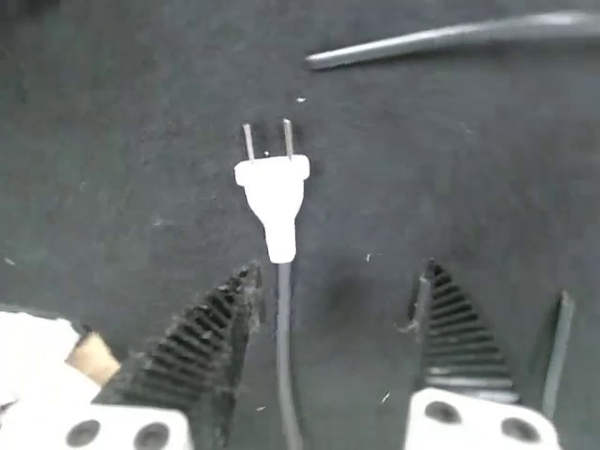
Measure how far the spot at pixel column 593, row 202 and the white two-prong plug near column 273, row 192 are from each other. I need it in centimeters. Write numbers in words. twelve centimetres
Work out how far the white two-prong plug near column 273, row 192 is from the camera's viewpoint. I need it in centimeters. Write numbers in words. fourteen centimetres
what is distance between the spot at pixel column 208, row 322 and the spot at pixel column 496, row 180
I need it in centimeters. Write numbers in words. eleven centimetres
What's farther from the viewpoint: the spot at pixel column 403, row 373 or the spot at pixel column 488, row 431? the spot at pixel column 403, row 373
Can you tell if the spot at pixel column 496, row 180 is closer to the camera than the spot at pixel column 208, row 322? no
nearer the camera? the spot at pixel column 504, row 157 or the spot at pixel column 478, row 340 the spot at pixel column 478, row 340
